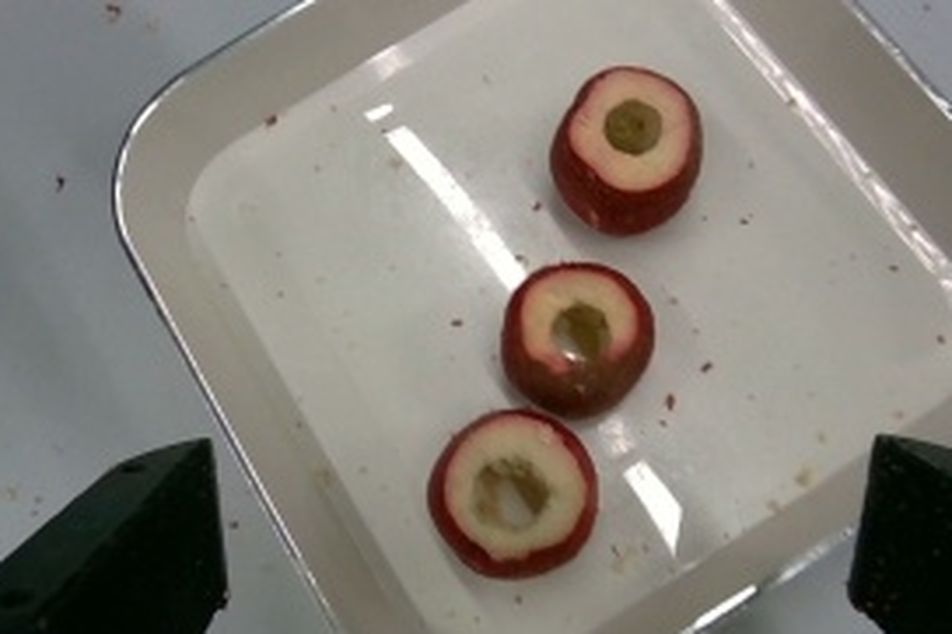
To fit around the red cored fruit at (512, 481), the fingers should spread 3.0 cm.
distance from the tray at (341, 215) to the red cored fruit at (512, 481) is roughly 7.4 cm
